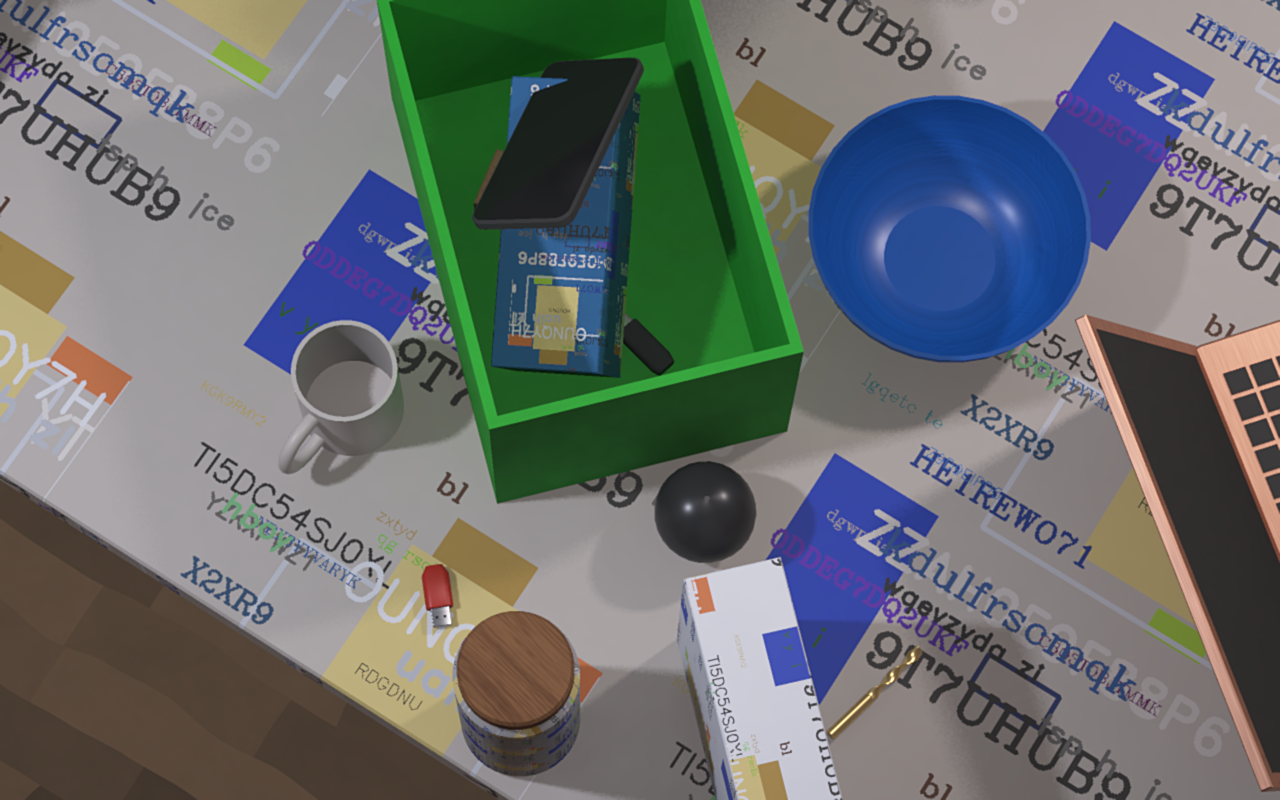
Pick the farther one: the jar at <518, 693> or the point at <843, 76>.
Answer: The point at <843, 76>.
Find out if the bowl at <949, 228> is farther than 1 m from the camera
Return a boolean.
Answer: True
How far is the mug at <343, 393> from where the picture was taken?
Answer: ~2.09 m.
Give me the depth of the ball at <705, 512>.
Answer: ~2.01 m.
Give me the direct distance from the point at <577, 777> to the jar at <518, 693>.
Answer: ~0.16 m.
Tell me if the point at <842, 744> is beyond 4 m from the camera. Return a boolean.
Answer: False
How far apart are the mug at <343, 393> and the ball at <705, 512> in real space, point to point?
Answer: ~0.27 m.
